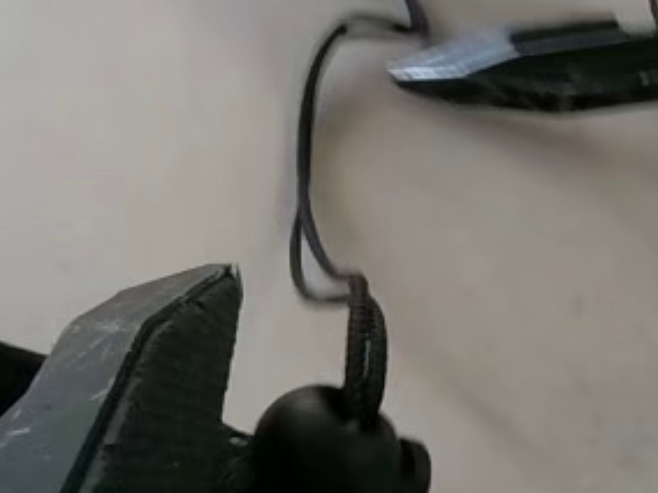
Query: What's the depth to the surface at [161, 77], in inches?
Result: 7.9 inches.
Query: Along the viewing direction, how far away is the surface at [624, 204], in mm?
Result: 228 millimetres.
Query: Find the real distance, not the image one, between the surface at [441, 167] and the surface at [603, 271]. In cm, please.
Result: 4.6 centimetres.
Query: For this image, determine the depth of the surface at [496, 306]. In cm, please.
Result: 19.7 centimetres.
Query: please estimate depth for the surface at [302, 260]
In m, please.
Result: 0.185 metres.
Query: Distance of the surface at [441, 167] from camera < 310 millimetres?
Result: Yes.
